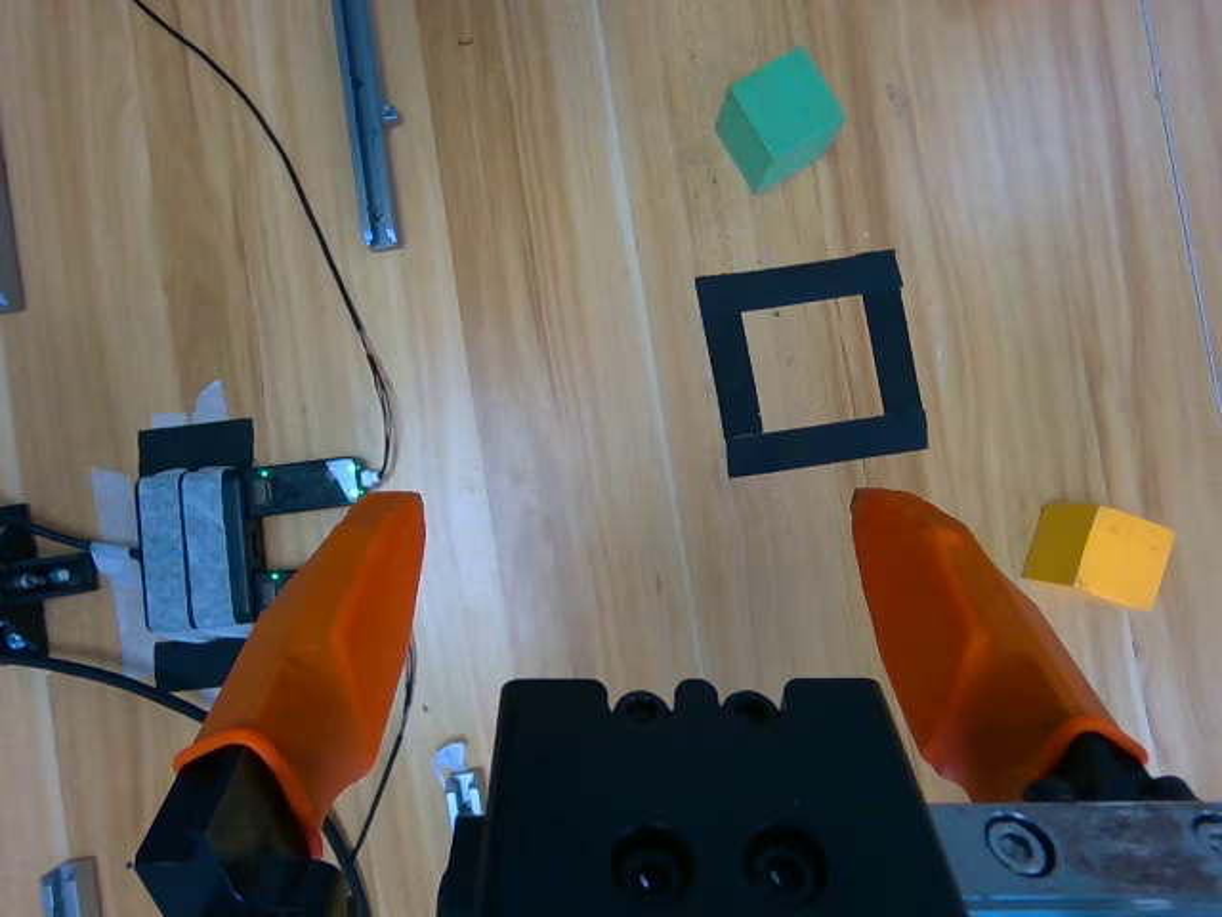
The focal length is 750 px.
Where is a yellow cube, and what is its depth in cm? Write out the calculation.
Location: (1098, 554)
Edge pixels: (1087, 594), (1112, 509)
Apparent size = sqrt((1112 - 1087)^2 + (594 - 509)^2) = 89 px
Actual size: about 4.0 cm
Distance from the camera = focal length * actual size / apparent size = 750 * 4.0 / 89 = 33.7 cm
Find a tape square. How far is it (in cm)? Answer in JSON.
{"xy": [812, 365], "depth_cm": 37.5}
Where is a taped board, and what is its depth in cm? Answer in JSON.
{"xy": [231, 526], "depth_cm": 34.5}
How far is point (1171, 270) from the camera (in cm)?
38.2
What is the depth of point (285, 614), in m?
0.102
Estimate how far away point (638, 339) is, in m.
0.373
